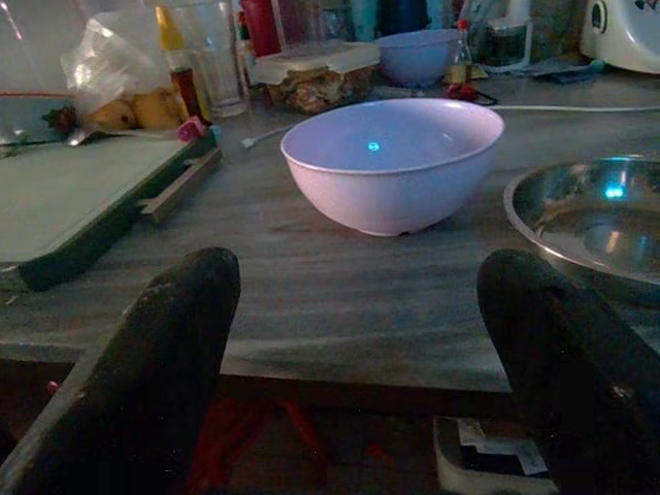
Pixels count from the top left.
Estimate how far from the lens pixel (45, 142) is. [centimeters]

51.4 centimeters

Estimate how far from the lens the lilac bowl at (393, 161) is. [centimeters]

31.0 centimeters

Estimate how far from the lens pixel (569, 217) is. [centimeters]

24.3 centimeters

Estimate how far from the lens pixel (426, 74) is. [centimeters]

56.2 centimeters

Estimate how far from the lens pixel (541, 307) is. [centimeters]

7.1 centimeters

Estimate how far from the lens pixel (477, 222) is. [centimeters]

26.7 centimeters

